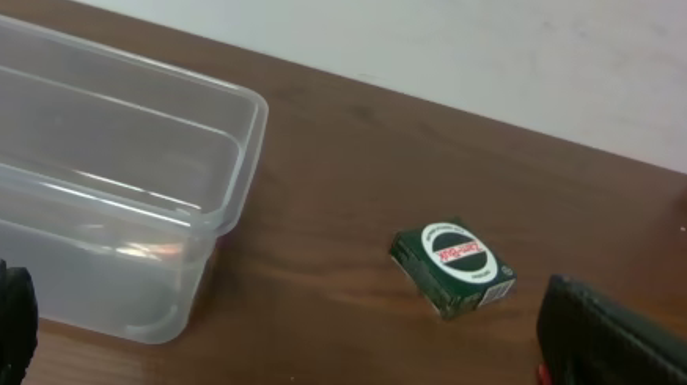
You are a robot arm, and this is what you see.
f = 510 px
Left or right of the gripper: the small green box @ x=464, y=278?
Right.

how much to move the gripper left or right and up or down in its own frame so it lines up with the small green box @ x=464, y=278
Right: 11.6 centimeters / down: 16.0 centimeters.

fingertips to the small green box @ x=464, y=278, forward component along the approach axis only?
19.3 centimeters.

